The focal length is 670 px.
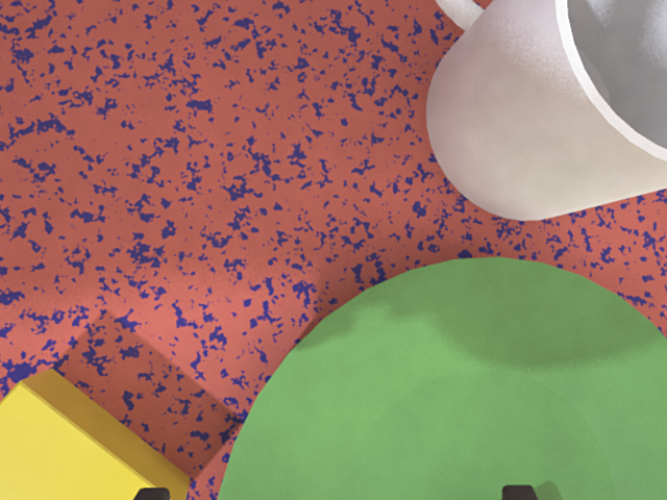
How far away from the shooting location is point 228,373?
0.249 m

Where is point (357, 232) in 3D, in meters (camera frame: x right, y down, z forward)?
(0.010, -0.007, 0.261)

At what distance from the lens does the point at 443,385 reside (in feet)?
0.846

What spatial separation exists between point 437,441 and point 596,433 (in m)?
0.067

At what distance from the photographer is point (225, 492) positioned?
22.9 centimetres

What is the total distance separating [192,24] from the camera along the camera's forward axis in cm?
25.7

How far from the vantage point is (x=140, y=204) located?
0.249 meters

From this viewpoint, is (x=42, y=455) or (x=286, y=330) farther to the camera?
(x=286, y=330)

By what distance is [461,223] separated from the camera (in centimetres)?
26.8

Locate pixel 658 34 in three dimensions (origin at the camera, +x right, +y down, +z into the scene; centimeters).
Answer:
(11.8, -7.8, 23.9)

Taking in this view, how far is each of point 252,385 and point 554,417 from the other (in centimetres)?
12.0

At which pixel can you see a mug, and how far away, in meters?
(650,72), 0.250 meters

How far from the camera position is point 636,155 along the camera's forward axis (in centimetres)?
16.8

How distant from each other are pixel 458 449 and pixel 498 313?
0.180ft

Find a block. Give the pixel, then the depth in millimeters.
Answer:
[53, 451], 202 millimeters

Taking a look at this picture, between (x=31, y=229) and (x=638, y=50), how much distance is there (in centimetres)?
23.3

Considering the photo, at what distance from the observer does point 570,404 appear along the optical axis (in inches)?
10.45
